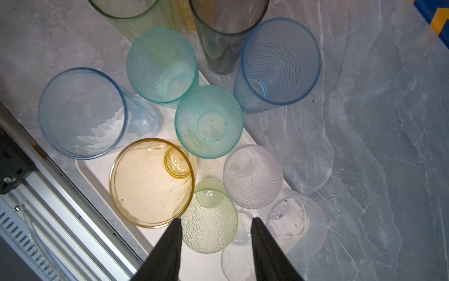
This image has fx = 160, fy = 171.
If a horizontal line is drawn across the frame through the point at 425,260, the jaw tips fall above it.
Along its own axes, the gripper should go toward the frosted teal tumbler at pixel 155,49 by 7 centimeters to the left and 9 centimeters up.
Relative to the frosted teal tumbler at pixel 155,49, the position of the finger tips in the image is lower.
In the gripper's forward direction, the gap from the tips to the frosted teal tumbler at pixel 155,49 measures 14 centimeters.
